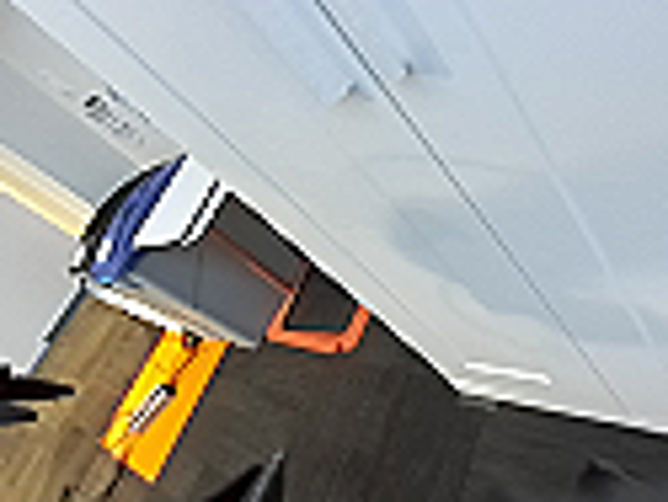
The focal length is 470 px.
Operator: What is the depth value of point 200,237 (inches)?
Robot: It's roughly 61.6 inches from the lens.
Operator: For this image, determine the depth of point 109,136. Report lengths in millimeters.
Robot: Looks like 1849 millimeters.
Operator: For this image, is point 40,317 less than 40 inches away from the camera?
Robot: no
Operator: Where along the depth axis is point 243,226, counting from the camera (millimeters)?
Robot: Somewhere near 1658 millimeters.
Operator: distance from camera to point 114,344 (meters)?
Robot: It's about 2.616 meters away.
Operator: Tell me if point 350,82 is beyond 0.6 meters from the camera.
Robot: no
